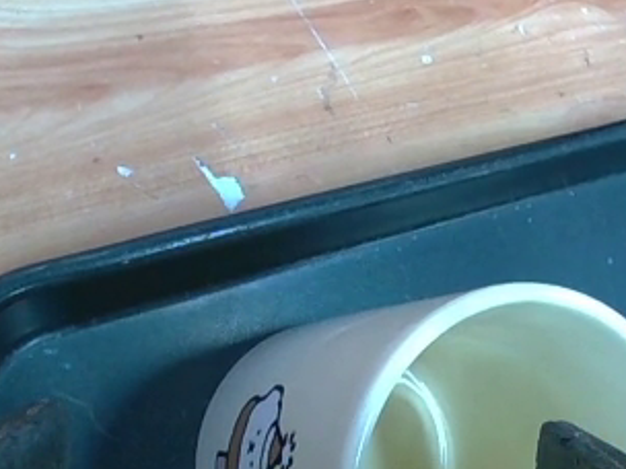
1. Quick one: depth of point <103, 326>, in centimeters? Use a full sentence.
Measured from the camera, point <103, 326> is 21 cm away.
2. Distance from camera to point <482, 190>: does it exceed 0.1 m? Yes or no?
yes
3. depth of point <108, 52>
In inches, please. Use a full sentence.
The distance from the camera to point <108, 52> is 9 in.
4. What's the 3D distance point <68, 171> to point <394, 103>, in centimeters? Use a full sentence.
A string stretched from point <68, 171> to point <394, 103> would measure 10 cm.
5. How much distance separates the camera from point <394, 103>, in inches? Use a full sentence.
The depth of point <394, 103> is 10 in.
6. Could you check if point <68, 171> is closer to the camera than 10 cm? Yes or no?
no
